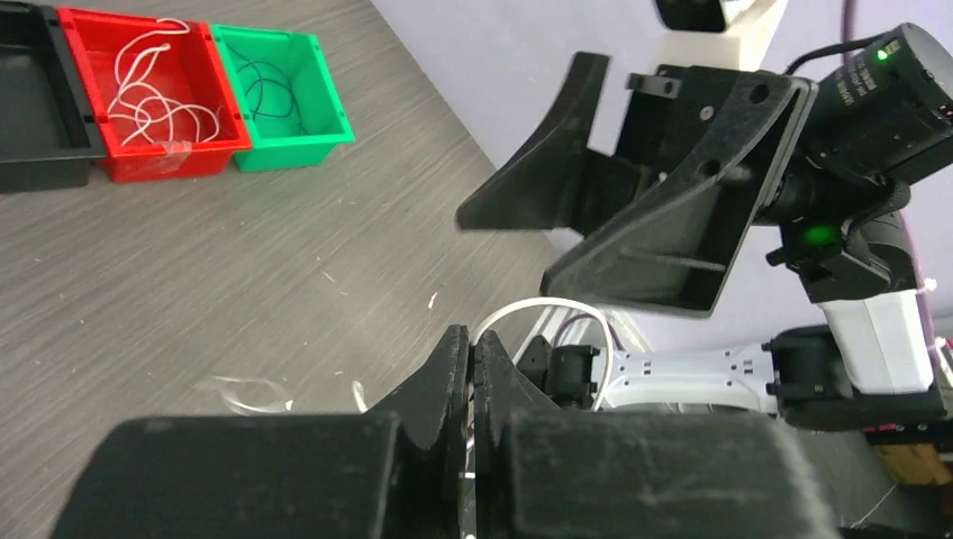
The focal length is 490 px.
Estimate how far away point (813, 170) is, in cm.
26.4
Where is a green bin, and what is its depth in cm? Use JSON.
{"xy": [275, 67], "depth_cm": 61.2}
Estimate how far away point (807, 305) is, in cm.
75.2
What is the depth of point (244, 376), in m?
0.492
